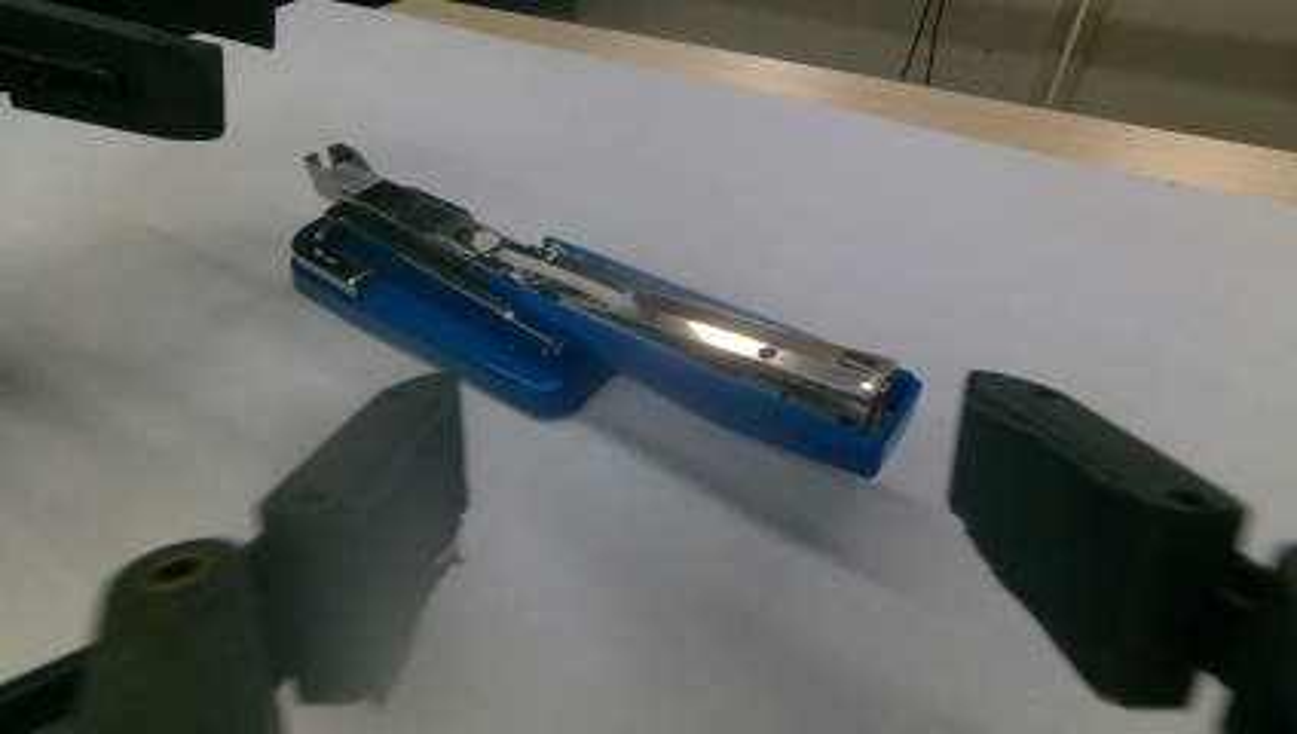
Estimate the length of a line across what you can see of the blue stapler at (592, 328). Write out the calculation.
Real span ≈ 4.5 cm
Edges: (559, 414), (618, 263)
Apparent span = √((618 - 559)² + (414 - 263)²) = 162 px
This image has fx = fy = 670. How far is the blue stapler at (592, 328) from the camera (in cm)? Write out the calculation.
Distance = focal length · real span / apparent span = 670 · 4.5 / 162 = 18.6 cm
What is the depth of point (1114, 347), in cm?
19.5
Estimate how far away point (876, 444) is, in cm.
13.2
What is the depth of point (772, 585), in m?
0.15
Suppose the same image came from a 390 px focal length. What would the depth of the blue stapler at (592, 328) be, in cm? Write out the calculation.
Distance = focal length · real span / apparent span = 390 · 4.5 / 162 = 10.8 cm
